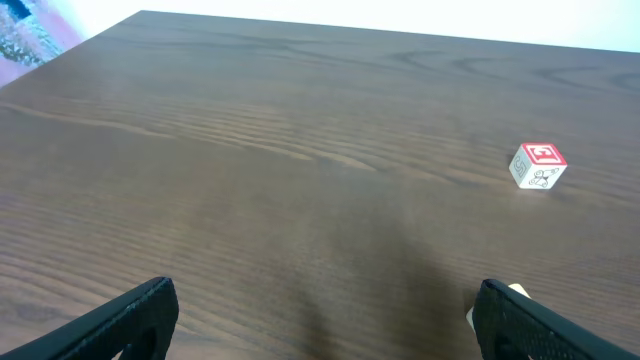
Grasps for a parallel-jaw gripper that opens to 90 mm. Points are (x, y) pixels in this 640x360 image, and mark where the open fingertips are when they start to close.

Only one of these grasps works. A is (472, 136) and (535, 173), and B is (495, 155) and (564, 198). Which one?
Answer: B

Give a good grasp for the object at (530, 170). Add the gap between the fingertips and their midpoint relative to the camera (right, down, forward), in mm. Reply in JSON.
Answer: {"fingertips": [[492, 175], [572, 169]], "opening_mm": 81, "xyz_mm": [200, -8, 307]}

